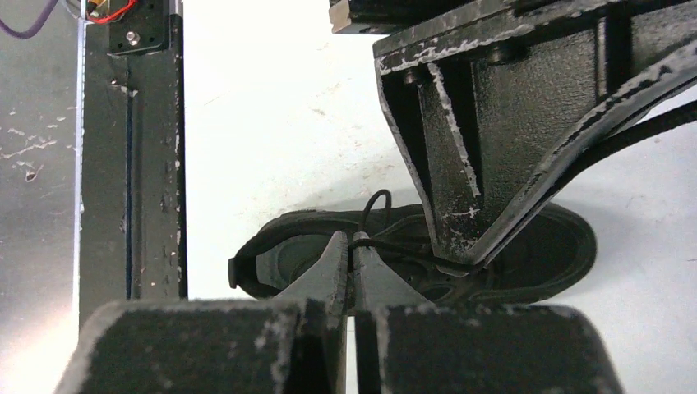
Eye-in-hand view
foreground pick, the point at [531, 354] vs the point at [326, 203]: point at [531, 354]
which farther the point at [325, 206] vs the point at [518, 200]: point at [325, 206]
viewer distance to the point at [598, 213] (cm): 31
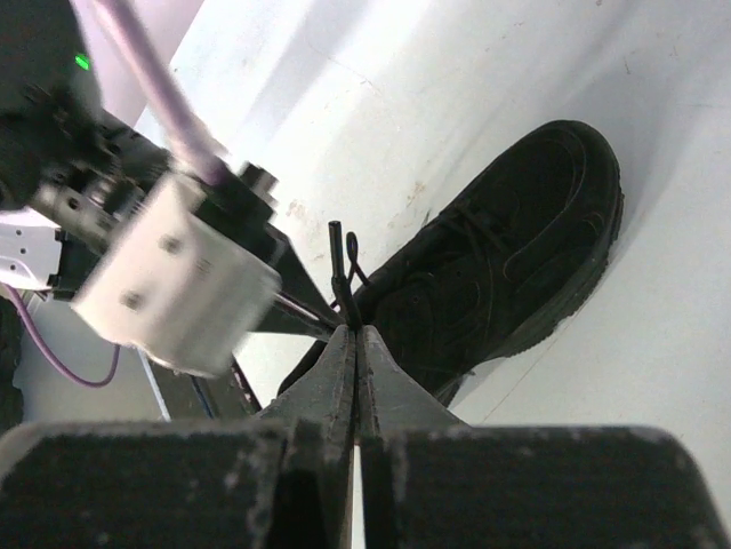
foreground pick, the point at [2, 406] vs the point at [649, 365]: point at [649, 365]
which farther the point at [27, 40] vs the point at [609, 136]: point at [609, 136]
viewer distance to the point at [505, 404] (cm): 35
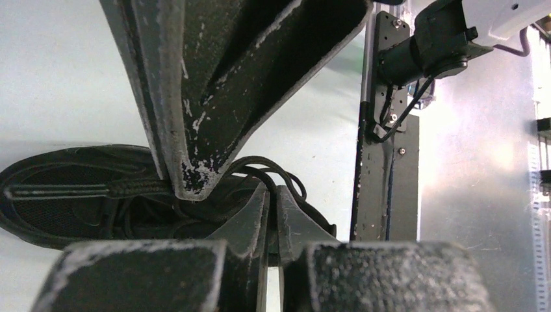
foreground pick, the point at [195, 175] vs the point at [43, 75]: point at [195, 175]
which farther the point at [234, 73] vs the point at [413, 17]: point at [413, 17]
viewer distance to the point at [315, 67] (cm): 8
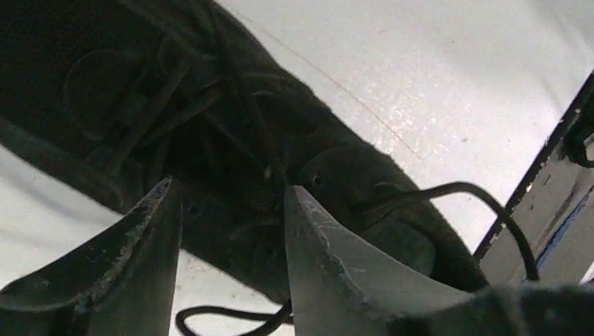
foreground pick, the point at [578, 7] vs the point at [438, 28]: point at [438, 28]
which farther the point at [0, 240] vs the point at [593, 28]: point at [593, 28]
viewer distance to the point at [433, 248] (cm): 23
